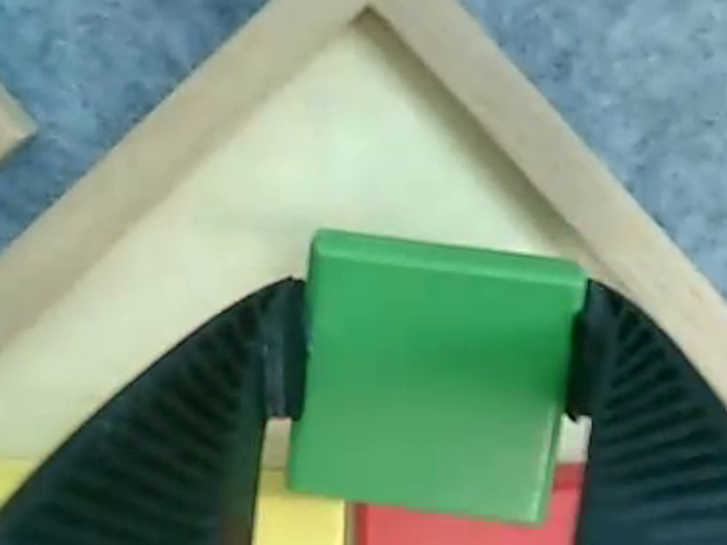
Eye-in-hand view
Width-wise, the green square comes in at 3.5 cm.
In camera coordinates, the green square has a depth of 11.7 cm.
The square wooden tray sits 13.1 cm from the camera.
